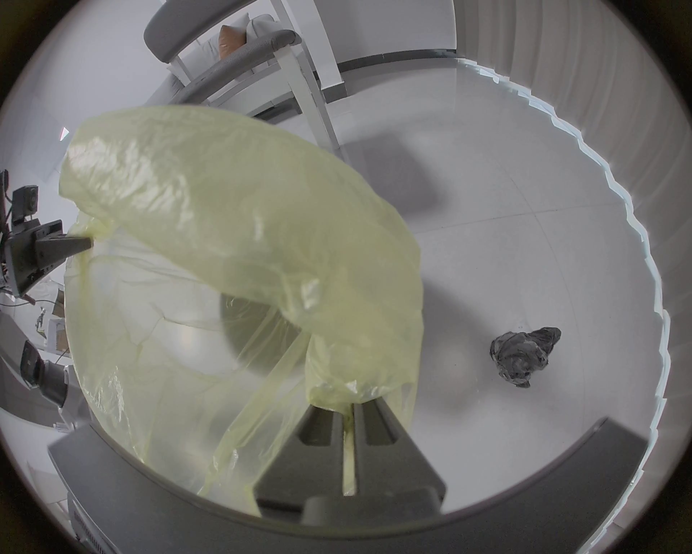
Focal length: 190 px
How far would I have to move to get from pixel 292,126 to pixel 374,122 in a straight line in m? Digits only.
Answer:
0.492
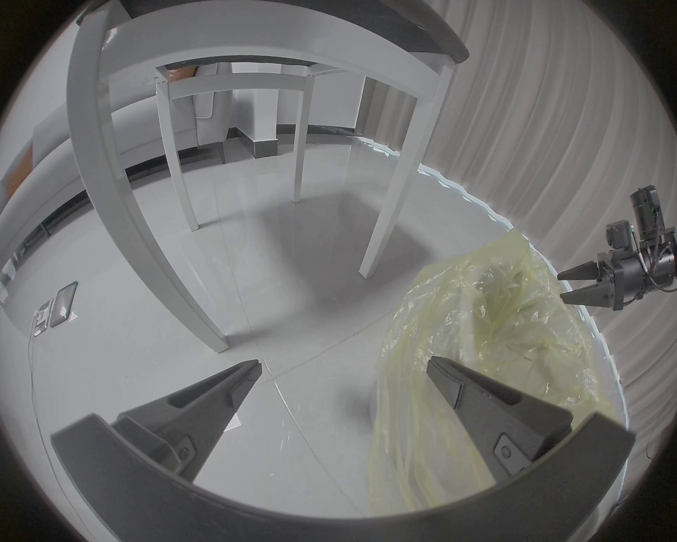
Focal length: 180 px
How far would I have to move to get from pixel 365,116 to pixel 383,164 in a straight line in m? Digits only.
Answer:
0.959
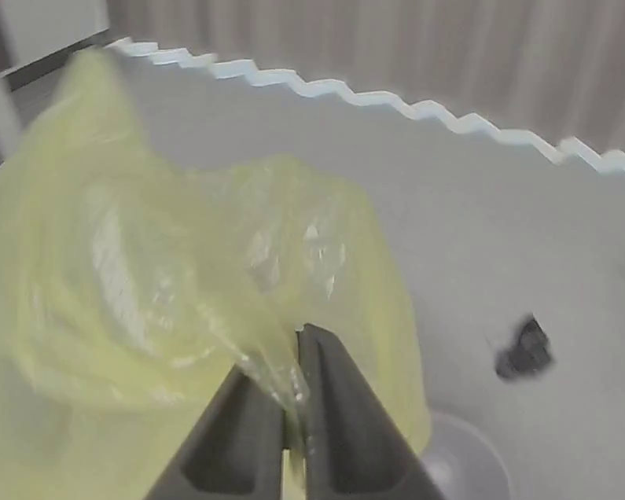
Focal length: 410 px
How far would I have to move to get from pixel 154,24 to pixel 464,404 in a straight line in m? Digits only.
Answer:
1.931
